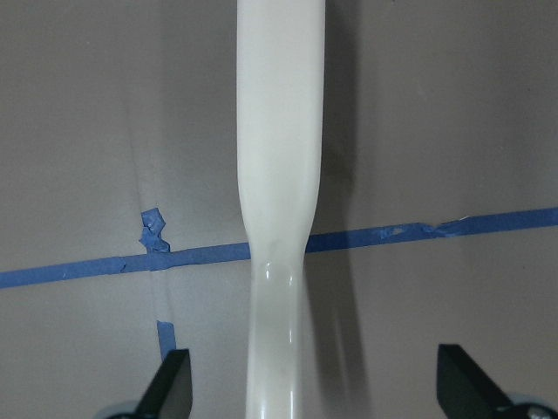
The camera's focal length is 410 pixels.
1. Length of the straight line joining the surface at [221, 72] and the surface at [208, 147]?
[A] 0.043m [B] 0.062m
A
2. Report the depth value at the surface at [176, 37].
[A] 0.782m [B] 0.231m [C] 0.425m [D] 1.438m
B
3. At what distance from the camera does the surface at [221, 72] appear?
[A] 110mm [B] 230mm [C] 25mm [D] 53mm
B
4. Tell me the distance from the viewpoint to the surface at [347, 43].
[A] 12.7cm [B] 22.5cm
B
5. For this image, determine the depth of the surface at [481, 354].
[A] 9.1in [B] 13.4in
A
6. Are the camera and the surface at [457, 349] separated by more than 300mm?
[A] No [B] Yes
A
